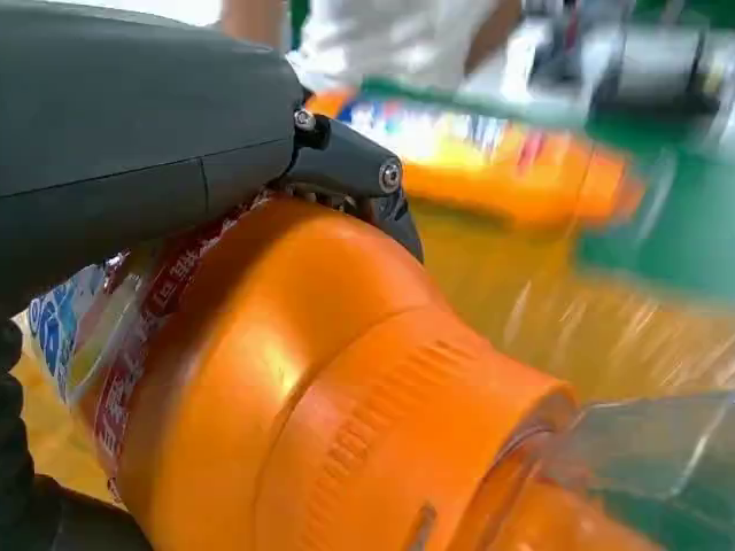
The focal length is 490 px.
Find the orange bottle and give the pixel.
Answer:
(301,380)

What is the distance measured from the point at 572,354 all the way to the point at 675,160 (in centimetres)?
33.3

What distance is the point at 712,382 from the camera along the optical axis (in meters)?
0.265

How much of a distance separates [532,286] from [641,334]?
0.234ft

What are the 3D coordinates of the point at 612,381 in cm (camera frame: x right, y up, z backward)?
(13.2, -5.7, -26.6)

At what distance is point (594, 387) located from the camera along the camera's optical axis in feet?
0.864

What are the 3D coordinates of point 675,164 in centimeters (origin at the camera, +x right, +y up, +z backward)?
(30.5, 11.0, -49.0)

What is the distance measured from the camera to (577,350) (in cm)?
28.5

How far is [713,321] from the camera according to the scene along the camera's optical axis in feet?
0.996

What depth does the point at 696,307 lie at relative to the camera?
1.038 ft

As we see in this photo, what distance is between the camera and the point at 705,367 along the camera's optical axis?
273 millimetres

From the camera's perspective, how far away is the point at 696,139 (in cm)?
53.4

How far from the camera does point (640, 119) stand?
520 mm
